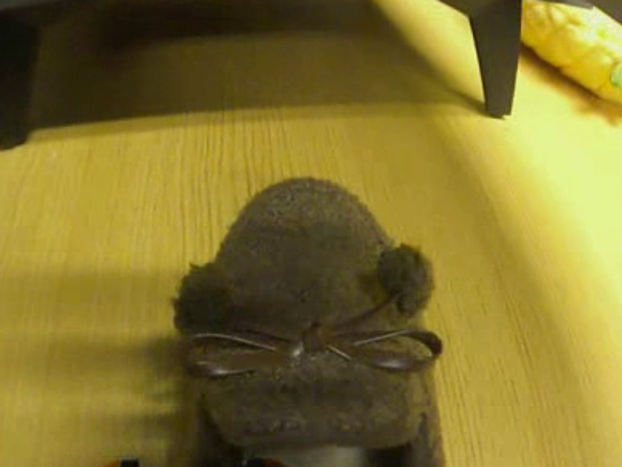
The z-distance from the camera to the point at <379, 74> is 367 millimetres.
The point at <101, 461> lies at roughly 168 millimetres from the camera.
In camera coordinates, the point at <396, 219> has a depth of 269 millimetres.
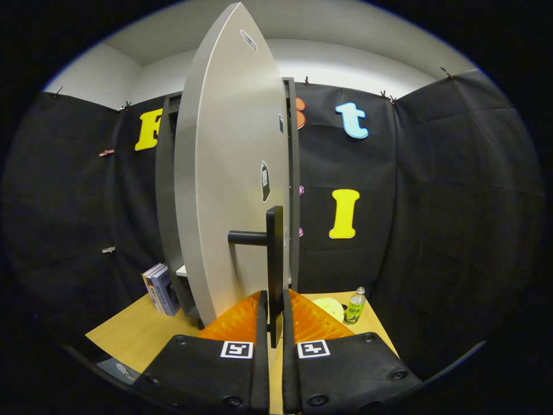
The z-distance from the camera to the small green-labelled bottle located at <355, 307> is 523 millimetres.
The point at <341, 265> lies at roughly 898 millimetres from the camera.
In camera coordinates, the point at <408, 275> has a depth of 740 millimetres.
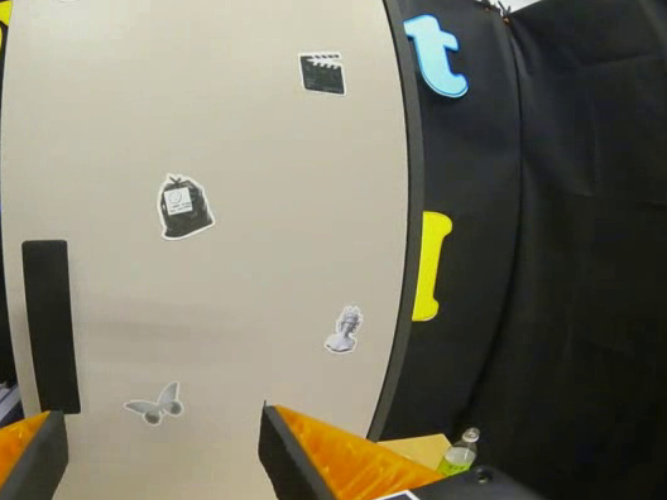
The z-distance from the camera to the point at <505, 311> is 970 millimetres.
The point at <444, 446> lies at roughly 835 millimetres from the camera.
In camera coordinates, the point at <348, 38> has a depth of 320 millimetres.
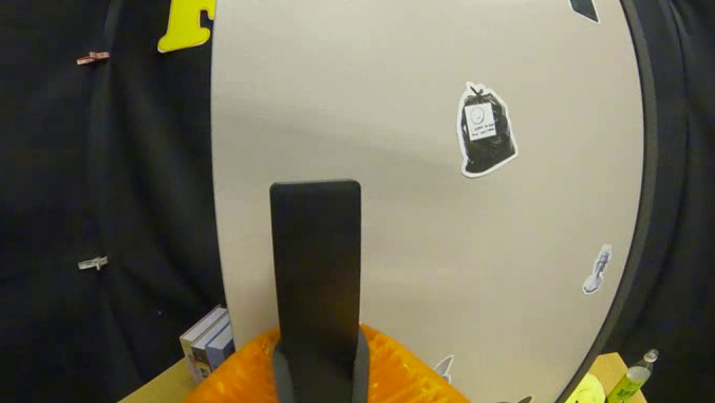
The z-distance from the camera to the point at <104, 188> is 768 millimetres.
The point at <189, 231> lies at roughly 814 millimetres from the camera.
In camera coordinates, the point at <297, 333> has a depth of 110 millimetres.
